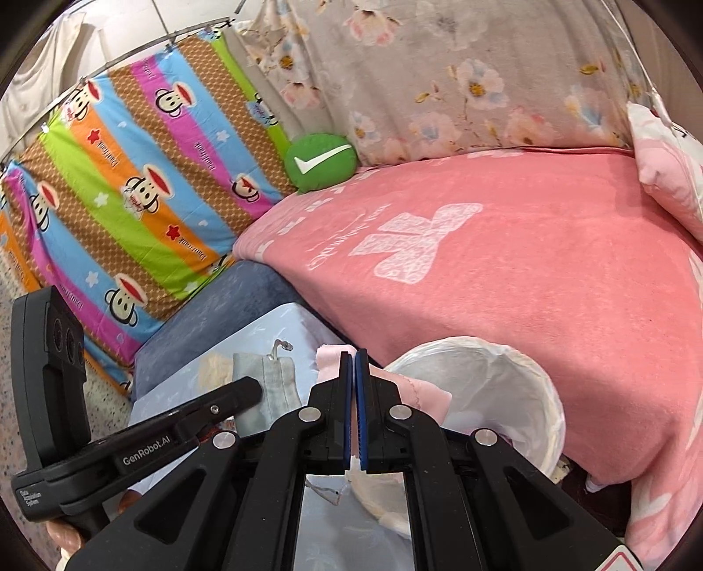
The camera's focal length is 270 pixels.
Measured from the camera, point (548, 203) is 41cm away.
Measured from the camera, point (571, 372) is 22cm away.
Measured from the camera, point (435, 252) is 47cm away.
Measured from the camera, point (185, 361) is 74cm away.
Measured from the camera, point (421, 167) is 87cm away.
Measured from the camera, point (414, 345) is 45cm away.
